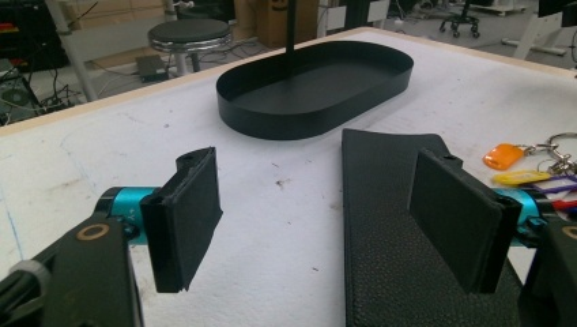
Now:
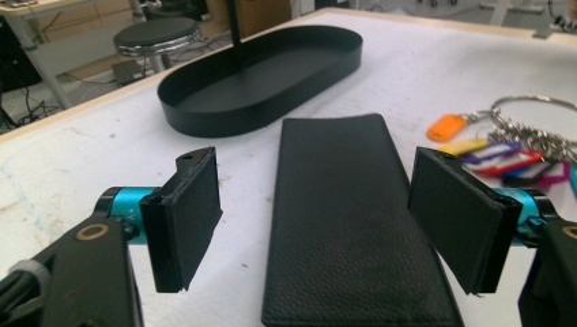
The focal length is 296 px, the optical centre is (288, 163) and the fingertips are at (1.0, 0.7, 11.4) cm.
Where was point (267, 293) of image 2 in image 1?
[350, 299]
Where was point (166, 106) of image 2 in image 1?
[223, 103]
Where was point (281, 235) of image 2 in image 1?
[355, 241]
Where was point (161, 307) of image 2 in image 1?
[233, 299]
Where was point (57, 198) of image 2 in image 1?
[118, 180]
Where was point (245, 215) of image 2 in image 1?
[310, 219]
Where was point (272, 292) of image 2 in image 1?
[356, 298]
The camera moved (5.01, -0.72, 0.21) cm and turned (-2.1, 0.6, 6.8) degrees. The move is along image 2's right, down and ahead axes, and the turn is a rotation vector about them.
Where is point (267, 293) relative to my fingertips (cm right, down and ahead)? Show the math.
In image 1: (350, 299)
Lens distortion: small
Corrected for the turn = (350, 299) rotated by (2.1, -0.6, -6.8) degrees = (361, 278)
Parallax in x = 361 - 267 = 94 px
Pixels from centre = 361 - 288 = 73 px
Depth = (focal length * move right - pixels from centre * move ahead) / parallax = (296 * 5.01 - 73 * 0.21) / 94 = (1482.96 - 15.33) / 94 = 1467.63 / 94 = 15.6 cm
Right of the camera = (x - centre x) * depth / focal length = (267 - 288) * 15.6 / 296 = -1.1 cm
Down from the camera = (y - centre y) * depth / focal length = (293 - 163) * 15.6 / 296 = 6.9 cm
From the fingertips = (right, down, depth) - fingertips = (-1.1, 6.9, 15.6) - (1.0, 0.7, 11.4) = (-2.1, 6.2, 4.2) cm
Would the fingertips close on that exact spot? no
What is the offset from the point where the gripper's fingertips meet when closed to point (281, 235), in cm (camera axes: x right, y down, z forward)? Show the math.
In image 1: (355, 241)
Lens distortion: small
Corrected for the turn = (355, 241) rotated by (2.1, -0.6, -6.8) degrees = (359, 221)
Parallax in x = 359 - 281 = 78 px
Pixels from centre = 359 - 288 = 71 px
Depth = (focal length * move right - pixels from centre * move ahead) / parallax = (296 * 5.01 - 71 * 0.21) / 78 = (1482.96 - 14.91) / 78 = 1468.05 / 78 = 18.8 cm
Right of the camera = (x - centre x) * depth / focal length = (281 - 288) * 18.8 / 296 = -0.4 cm
Down from the camera = (y - centre y) * depth / focal length = (235 - 163) * 18.8 / 296 = 4.6 cm
From the fingertips = (right, down, depth) - fingertips = (-0.4, 4.6, 18.8) - (1.0, 0.7, 11.4) = (-1.4, 3.9, 7.4) cm
Would the fingertips close on that exact spot? no
